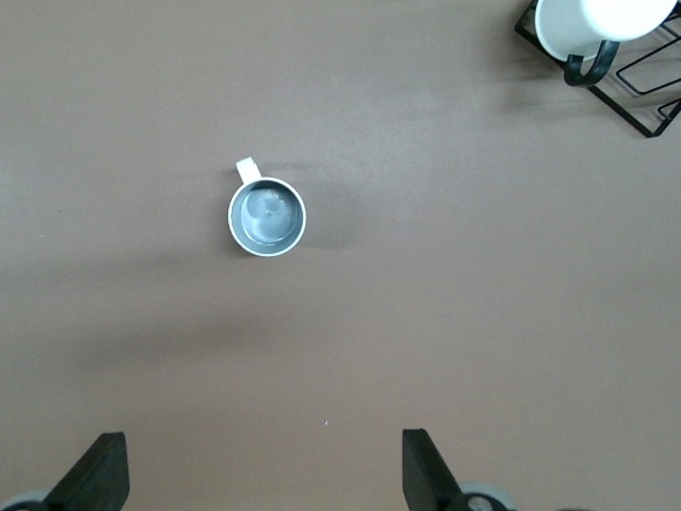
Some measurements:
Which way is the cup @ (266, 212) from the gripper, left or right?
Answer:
Left.
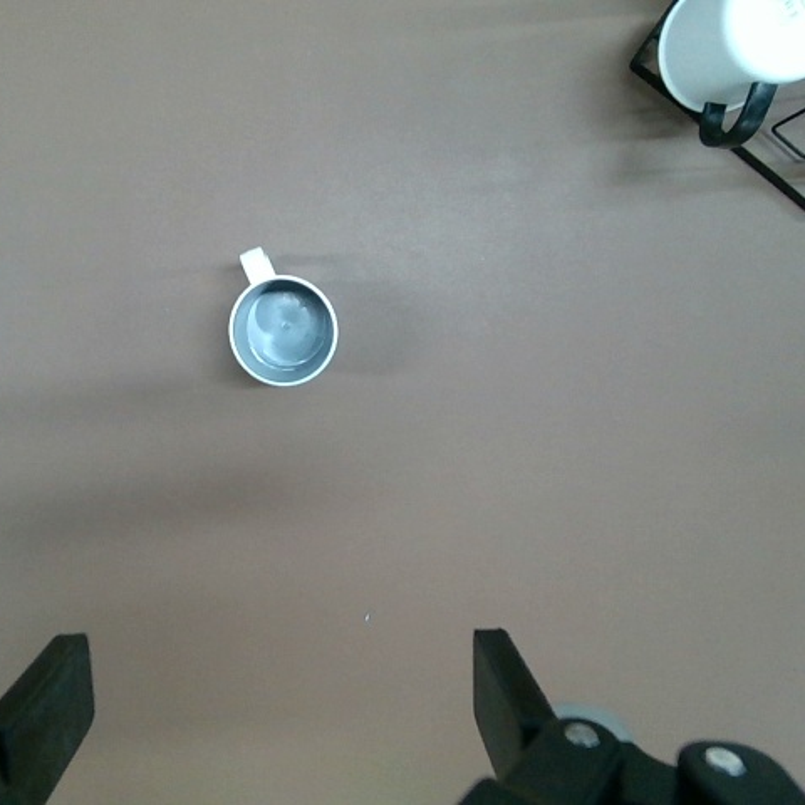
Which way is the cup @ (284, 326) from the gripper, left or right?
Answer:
Left.
